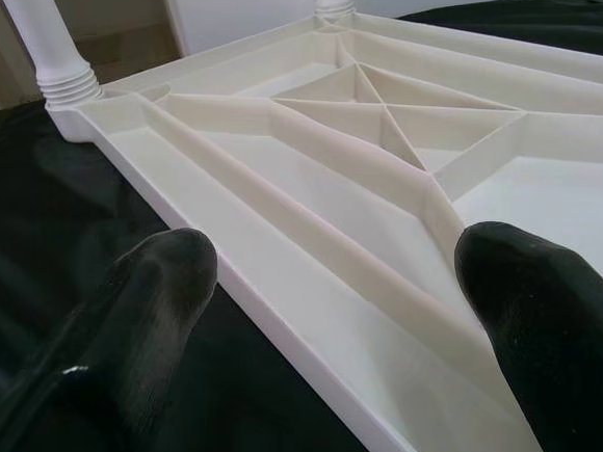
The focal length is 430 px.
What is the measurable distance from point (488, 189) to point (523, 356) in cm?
15.6

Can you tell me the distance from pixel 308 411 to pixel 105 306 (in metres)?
0.099

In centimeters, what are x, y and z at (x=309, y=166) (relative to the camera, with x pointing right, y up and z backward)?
(0.5, 3.6, -25.8)

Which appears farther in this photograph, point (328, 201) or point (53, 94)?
point (53, 94)

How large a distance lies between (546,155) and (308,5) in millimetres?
328

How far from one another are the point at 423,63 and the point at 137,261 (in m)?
0.333

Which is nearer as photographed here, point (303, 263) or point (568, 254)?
point (568, 254)

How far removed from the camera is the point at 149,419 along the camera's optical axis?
6.9 cm

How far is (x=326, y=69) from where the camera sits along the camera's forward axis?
0.393 metres

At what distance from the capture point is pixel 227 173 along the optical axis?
0.243 m

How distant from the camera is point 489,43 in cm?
33.4

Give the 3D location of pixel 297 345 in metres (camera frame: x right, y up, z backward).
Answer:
(-0.001, -0.040, -0.143)

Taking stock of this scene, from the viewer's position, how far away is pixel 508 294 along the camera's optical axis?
8.0cm

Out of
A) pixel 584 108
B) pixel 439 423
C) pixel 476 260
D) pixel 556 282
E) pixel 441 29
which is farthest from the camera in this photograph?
pixel 441 29

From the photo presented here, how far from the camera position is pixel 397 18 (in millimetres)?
500

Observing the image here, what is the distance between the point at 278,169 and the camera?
0.257 meters

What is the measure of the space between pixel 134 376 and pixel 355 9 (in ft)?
1.587

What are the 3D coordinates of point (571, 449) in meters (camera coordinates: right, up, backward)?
(0.041, -0.034, -0.065)

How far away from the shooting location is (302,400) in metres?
0.146

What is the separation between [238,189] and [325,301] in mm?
94

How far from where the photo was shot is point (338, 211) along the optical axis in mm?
218

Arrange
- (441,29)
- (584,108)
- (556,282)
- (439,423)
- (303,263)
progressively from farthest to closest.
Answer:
1. (441,29)
2. (584,108)
3. (303,263)
4. (439,423)
5. (556,282)
